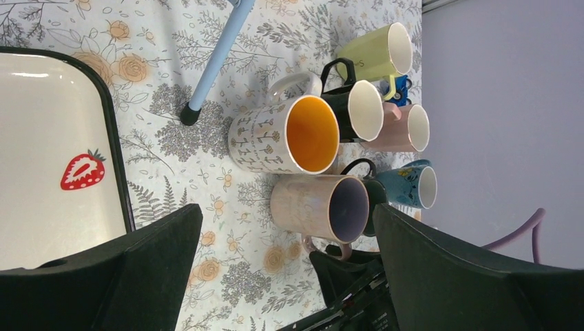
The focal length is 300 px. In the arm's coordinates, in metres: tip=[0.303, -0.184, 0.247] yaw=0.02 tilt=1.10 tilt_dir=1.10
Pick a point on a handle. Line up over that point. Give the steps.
Handle: at (295, 78)
Where the gripper would land: (144, 190)
Error right in the image ~ 0.154 m
Error up in the image ~ 0.139 m
Image right, in the arm's axes = (cos(yaw), sin(yaw)) = (cos(0.02), sin(0.02)) = (1.000, 0.020)
Image up, in the arm's axes = (-sin(yaw), cos(yaw)) = (-0.020, 1.000)
Move = error right * image right + error up * image up = 0.154 * (1.000, 0.020) + 0.139 * (-0.020, 1.000) = (0.151, 0.142) m
Target = tip + move = (0.303, -0.184) + (0.151, 0.142) = (0.454, -0.042) m
Length of the move = sqrt(0.151**2 + 0.142**2) = 0.207 m
Lined up before moving (within 0.02 m)? 0.207 >= 0.02, so no
